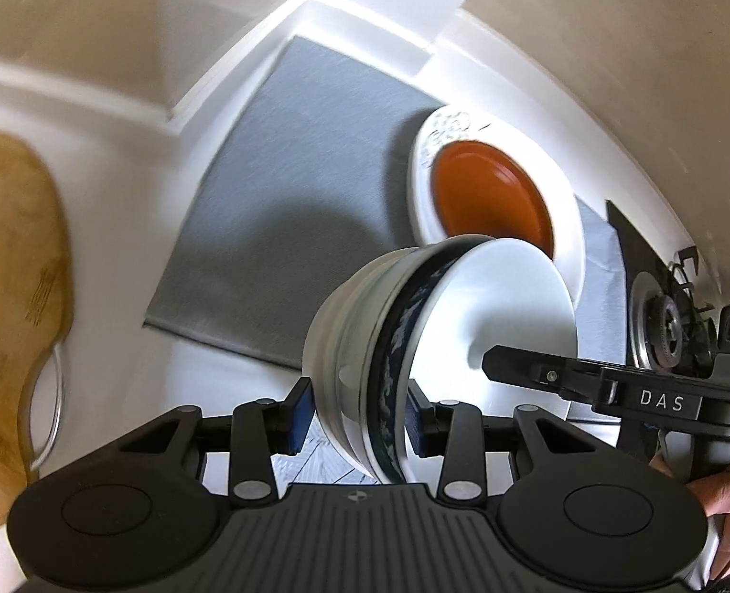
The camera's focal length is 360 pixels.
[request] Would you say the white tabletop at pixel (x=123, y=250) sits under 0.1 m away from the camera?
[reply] No
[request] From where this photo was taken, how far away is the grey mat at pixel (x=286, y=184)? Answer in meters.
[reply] 0.257 m
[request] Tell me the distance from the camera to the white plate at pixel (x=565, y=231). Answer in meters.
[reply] 0.338 m
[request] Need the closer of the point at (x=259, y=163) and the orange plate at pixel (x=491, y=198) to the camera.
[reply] The point at (x=259, y=163)
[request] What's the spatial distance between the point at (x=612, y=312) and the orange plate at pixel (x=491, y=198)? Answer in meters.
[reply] 0.244 m
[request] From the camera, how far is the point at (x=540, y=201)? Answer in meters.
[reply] 0.341 m
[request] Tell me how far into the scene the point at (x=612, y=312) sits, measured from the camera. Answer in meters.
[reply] 0.393 m
